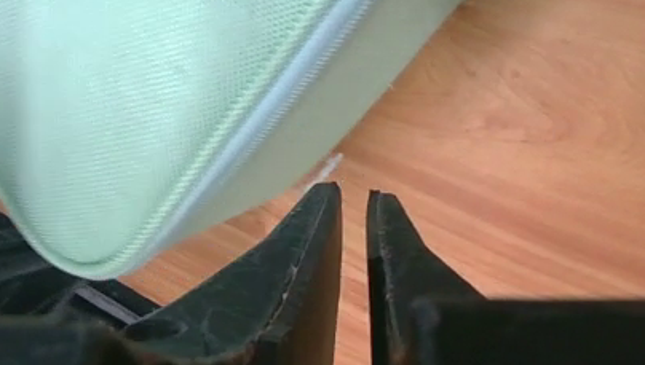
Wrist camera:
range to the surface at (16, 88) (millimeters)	227
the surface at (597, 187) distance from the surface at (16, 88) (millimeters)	200
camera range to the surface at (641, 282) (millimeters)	240
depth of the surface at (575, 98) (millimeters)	235
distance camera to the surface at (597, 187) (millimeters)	239
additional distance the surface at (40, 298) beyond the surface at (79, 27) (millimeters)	67
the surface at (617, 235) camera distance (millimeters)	240
